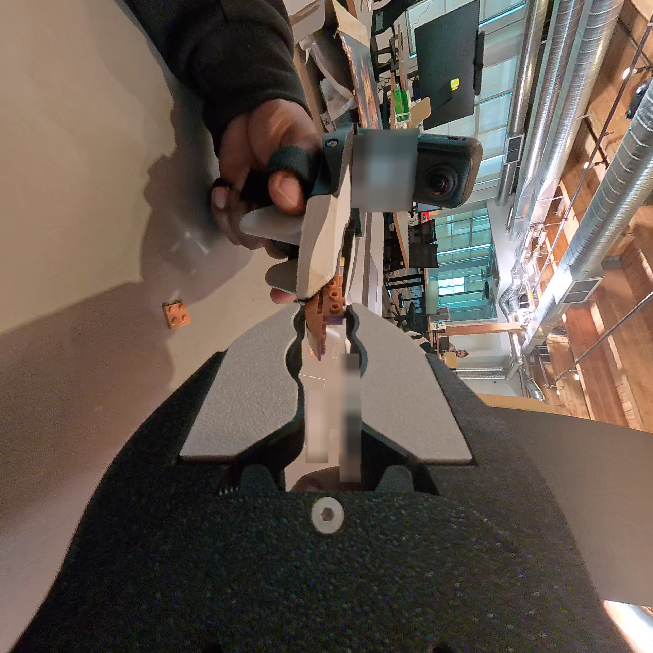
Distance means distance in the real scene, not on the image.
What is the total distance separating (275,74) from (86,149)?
138 millimetres

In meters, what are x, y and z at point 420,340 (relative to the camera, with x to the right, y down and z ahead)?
(1.652, 0.248, 4.812)

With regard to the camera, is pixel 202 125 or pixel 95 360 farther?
pixel 202 125

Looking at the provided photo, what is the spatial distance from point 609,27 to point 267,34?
5.498 m

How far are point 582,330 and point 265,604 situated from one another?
6050 mm

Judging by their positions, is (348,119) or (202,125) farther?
(348,119)

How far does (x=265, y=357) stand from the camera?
3.61 inches

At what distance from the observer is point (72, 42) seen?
0.150 m

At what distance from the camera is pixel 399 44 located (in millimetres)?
3710

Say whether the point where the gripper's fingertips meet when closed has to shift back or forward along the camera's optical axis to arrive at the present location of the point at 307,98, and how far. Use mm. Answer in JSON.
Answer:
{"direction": "forward", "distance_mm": 285}

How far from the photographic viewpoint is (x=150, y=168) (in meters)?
0.186

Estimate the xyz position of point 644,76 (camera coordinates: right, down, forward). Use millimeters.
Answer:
(3616, -2842, 3117)

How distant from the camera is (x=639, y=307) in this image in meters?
2.891

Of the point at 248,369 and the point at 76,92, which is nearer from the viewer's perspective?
the point at 248,369

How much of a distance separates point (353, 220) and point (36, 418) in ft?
0.694

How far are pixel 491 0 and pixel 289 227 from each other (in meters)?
7.657

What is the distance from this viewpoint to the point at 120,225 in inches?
6.50

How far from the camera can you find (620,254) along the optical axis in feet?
12.581

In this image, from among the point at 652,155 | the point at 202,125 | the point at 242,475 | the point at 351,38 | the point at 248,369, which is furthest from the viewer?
the point at 652,155

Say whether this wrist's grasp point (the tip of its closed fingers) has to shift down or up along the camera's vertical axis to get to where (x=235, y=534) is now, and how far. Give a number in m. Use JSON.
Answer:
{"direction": "down", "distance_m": 0.045}

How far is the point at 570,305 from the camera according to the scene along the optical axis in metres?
4.292

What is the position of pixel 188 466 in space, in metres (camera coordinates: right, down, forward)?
(-0.031, 0.031, 0.061)

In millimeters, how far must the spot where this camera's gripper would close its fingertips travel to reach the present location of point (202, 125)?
212

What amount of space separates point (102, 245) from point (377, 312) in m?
0.671

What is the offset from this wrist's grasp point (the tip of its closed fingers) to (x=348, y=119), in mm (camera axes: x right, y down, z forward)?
(41, -366, 354)

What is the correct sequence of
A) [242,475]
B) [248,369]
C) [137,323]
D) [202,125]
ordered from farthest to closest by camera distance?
[202,125]
[137,323]
[248,369]
[242,475]

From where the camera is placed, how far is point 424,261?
3.291m
